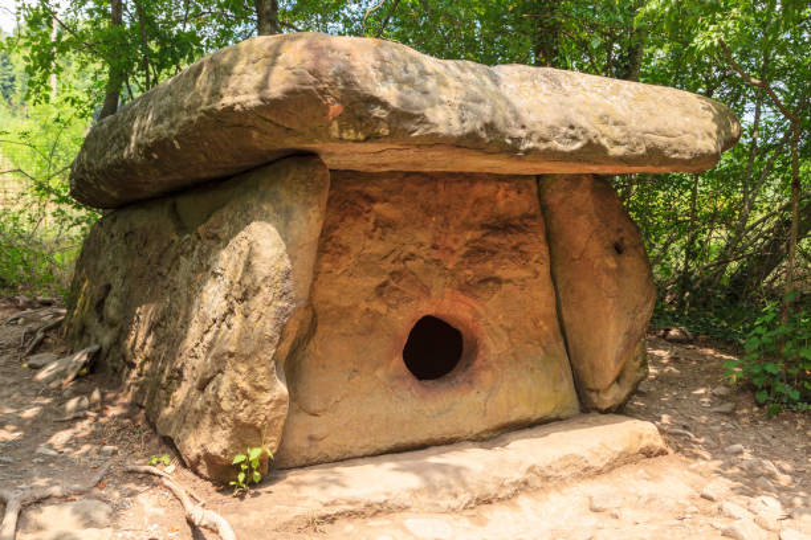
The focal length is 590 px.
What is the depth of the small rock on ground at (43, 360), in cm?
423.8
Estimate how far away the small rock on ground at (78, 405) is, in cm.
357.4
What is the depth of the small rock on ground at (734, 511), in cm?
303.3
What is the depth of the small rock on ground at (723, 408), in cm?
441.8
